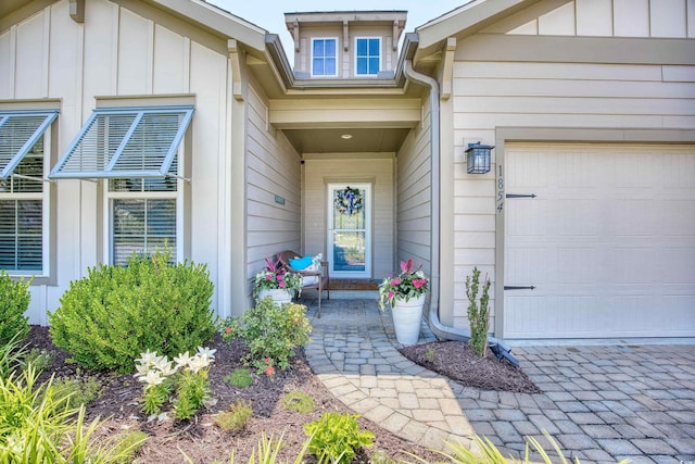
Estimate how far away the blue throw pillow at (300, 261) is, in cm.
495.7
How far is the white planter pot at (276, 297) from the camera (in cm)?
405.5
